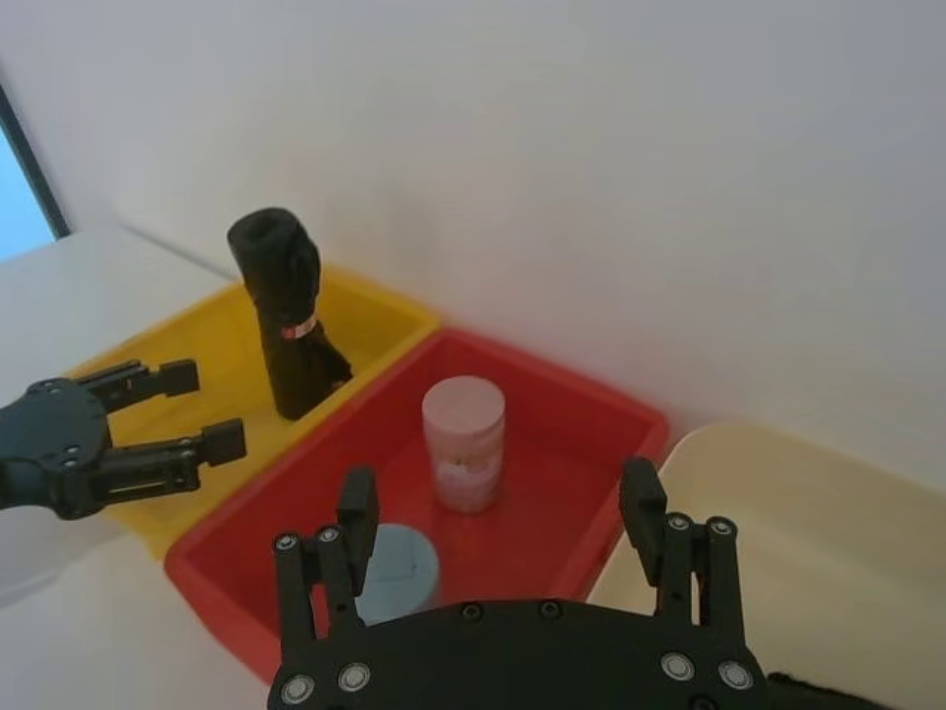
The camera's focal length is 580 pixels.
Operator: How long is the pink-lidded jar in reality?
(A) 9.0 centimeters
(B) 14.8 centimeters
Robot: A
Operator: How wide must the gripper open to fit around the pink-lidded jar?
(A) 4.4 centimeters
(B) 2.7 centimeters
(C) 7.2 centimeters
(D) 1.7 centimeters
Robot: A
